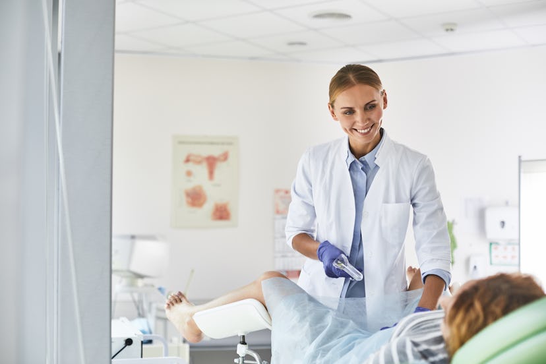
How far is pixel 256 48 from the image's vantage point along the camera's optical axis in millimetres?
4625

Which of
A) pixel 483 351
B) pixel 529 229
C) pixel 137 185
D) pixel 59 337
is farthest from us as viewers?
pixel 137 185

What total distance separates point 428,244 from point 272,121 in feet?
9.86

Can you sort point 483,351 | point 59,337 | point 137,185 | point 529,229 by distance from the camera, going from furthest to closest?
point 137,185, point 529,229, point 59,337, point 483,351

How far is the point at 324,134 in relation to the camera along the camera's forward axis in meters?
5.05

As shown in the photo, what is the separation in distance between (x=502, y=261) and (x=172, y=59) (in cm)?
279

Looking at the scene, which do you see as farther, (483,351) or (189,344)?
(189,344)

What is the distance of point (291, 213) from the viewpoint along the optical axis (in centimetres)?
243

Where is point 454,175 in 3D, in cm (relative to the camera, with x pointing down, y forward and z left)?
(-4, 478, -130)

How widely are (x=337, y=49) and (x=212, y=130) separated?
1.11m

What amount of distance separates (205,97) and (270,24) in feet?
3.74

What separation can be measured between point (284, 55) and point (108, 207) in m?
3.38

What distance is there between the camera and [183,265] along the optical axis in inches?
194

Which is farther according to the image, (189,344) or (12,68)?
(189,344)

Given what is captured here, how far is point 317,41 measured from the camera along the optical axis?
4.38 meters

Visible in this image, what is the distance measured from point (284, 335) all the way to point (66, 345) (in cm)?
57

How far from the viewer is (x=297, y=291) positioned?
199cm

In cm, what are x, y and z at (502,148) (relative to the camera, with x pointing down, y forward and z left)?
(-24, 463, -159)

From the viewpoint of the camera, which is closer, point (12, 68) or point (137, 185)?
point (12, 68)

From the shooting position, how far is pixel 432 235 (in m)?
2.13

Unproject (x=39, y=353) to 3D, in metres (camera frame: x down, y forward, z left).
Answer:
(0.39, 1.51, 0.53)

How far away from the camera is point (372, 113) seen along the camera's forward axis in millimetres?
2115

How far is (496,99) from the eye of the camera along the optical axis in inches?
183
